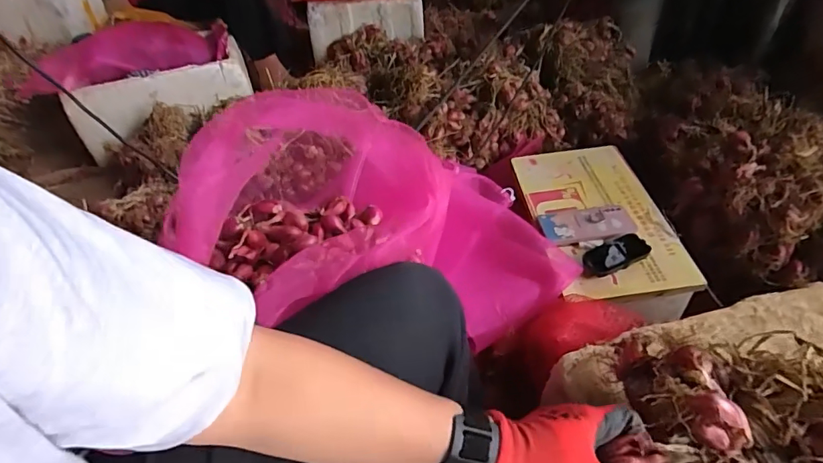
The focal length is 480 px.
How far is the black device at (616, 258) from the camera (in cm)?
81.2
